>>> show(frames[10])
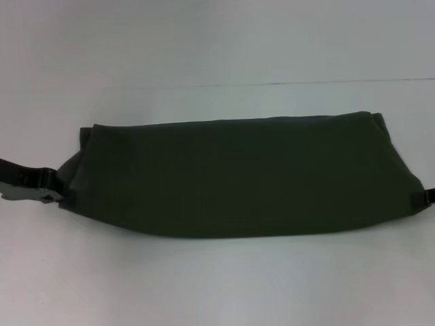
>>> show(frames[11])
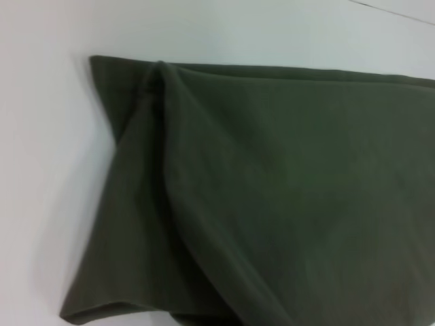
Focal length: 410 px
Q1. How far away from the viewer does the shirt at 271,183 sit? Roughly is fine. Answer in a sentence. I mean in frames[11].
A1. The depth of the shirt at 271,183 is 30 centimeters.

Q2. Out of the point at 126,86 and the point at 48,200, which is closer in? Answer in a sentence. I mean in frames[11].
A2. Looking at the point at 126,86 and the point at 48,200, the camera sits closer to the point at 48,200.

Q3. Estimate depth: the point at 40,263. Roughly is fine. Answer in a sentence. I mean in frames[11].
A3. From the lens, the point at 40,263 is about 20 centimeters away.

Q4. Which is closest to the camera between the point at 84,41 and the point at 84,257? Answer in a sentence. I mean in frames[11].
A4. Between the point at 84,41 and the point at 84,257, the one closer to the camera is the point at 84,257.

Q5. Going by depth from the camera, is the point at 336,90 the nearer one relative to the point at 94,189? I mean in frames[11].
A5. No

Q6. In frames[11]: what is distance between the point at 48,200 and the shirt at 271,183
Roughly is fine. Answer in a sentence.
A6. The Euclidean distance from the point at 48,200 to the shirt at 271,183 measures 15 centimeters.

